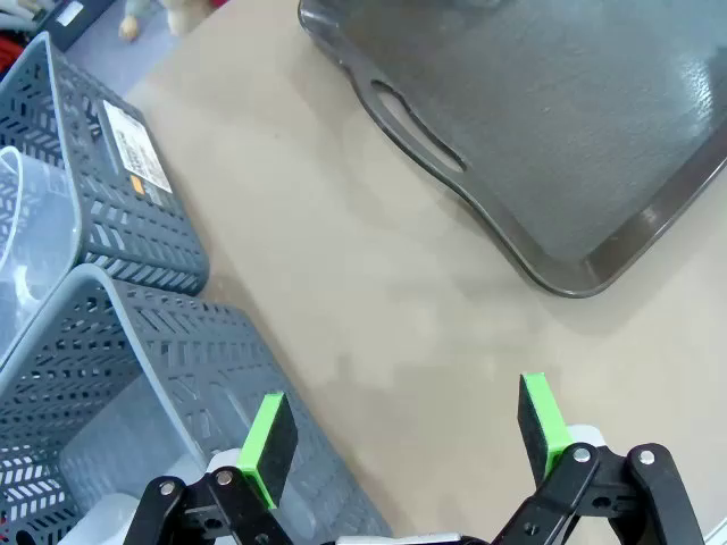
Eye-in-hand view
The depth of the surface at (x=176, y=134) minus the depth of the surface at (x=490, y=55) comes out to 57 mm.
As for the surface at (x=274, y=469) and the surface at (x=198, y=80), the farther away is the surface at (x=198, y=80).
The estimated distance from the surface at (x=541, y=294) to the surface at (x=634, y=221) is 75 mm.
